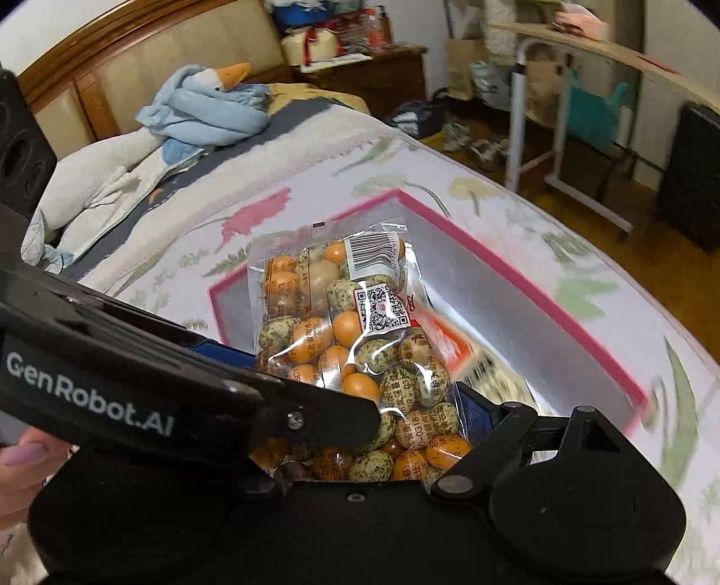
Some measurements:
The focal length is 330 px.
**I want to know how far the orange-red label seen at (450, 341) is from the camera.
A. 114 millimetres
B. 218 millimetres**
B.

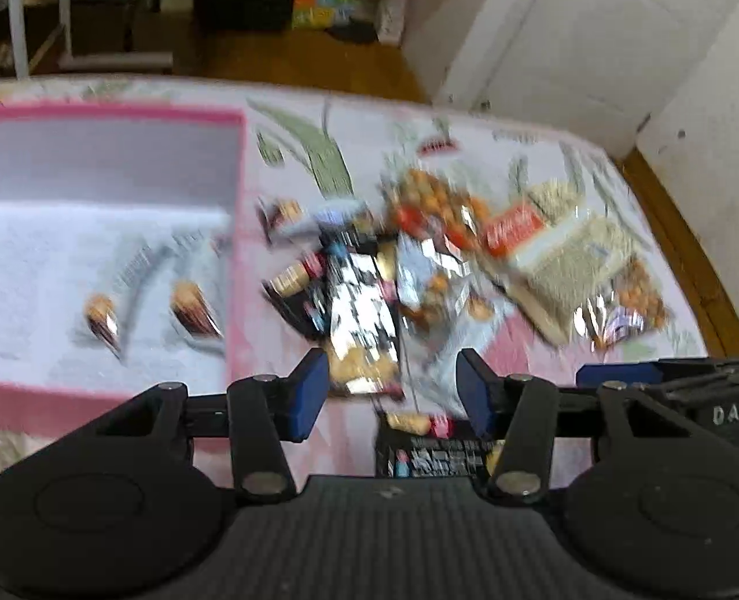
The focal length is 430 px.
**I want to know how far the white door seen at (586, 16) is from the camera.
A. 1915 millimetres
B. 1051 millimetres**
B.

